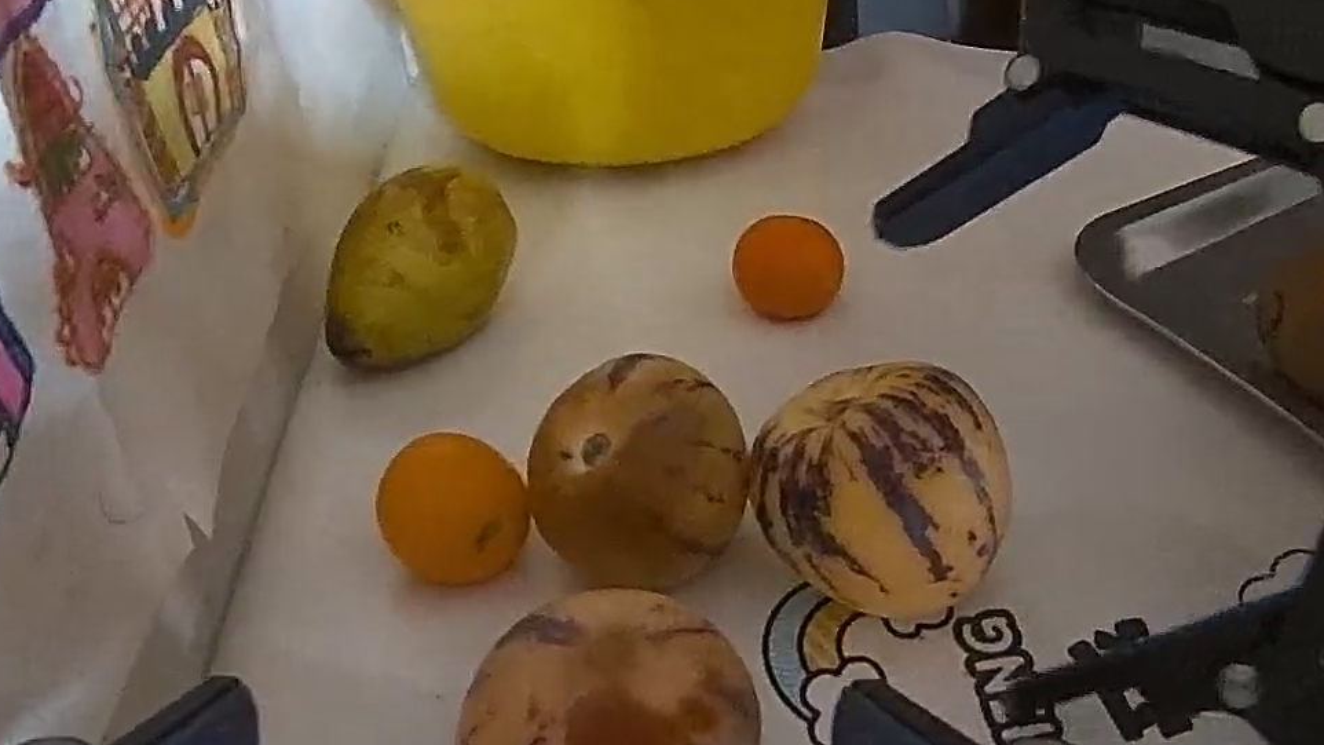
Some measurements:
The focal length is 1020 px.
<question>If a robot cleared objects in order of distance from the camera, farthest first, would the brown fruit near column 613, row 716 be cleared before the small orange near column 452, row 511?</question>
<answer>No.</answer>
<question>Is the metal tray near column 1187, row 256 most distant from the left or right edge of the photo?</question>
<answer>Left.</answer>
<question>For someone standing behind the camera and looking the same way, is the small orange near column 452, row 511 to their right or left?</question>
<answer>Left.</answer>
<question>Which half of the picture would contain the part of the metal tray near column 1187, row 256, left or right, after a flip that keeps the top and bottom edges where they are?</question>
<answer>Left.</answer>
